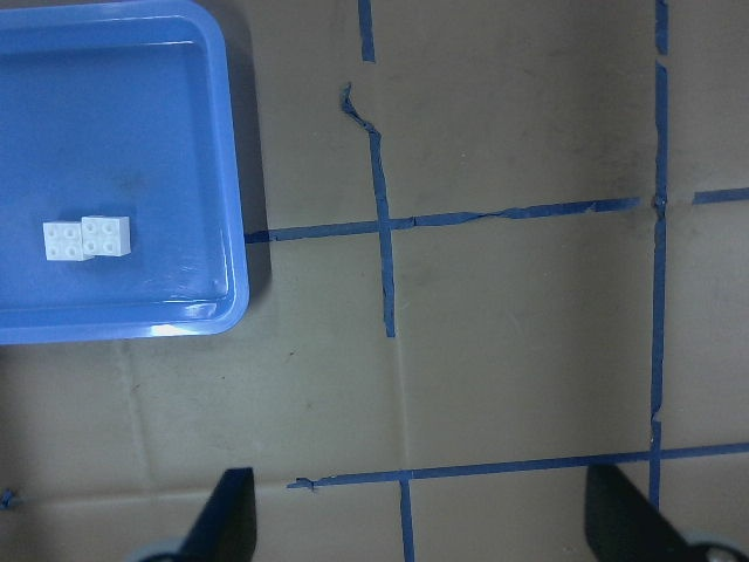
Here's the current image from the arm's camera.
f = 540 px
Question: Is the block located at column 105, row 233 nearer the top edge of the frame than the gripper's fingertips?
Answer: yes

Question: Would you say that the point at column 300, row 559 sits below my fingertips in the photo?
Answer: yes

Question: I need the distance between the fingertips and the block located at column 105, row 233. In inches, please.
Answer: 15.4

